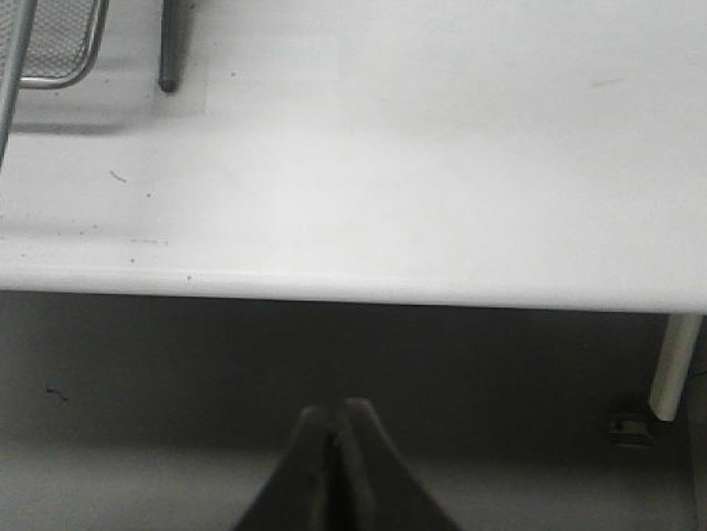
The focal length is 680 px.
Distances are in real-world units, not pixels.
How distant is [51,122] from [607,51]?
12.31 inches

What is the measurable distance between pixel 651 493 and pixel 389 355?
429 mm

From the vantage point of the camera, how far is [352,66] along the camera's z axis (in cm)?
38.7

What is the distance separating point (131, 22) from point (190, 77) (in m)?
0.053

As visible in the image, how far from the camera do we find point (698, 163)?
14.42 inches

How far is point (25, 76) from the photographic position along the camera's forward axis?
33.7 cm

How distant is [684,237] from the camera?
354 mm

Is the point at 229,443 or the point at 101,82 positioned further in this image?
the point at 229,443

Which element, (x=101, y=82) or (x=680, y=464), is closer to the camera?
(x=101, y=82)

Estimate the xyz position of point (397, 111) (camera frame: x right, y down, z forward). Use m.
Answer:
(0.024, -0.085, 0.378)

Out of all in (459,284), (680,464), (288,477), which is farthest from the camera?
(680,464)

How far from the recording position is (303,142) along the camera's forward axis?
37.3 centimetres

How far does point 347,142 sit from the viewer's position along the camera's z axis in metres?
0.373

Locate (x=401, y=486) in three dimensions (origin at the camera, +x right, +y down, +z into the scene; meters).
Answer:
(0.006, 0.027, 0.084)

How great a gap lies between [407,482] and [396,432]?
3.287ft

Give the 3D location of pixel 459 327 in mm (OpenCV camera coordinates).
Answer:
(169, 99, 1089)

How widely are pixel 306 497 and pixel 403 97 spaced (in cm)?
32.4

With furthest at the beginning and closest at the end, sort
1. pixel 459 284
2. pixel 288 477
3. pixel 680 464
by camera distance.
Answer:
pixel 680 464, pixel 459 284, pixel 288 477

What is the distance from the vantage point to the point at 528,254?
0.352 metres

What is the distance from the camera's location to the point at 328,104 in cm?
38.0

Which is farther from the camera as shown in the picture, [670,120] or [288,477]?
[670,120]

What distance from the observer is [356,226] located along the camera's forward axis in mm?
358

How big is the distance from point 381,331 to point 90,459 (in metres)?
0.507
